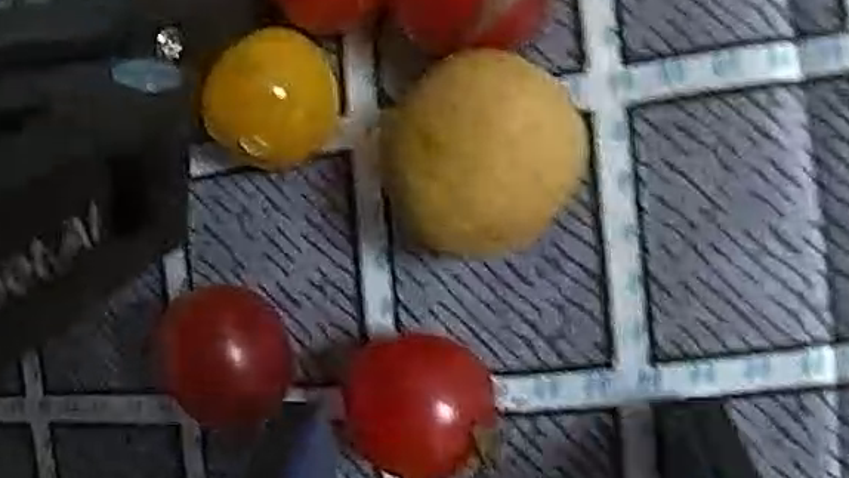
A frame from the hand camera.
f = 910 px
If the robot pushed the red tomato at (416,392) sideways toward the yellow tomato at (268,99), would it push to the right or left, as seen by the camera?
Left

A person stands across from the camera looking straight at it. To that person, is the red tomato at (416,392) on the right or left side of the yellow tomato at (268,99)?
Left

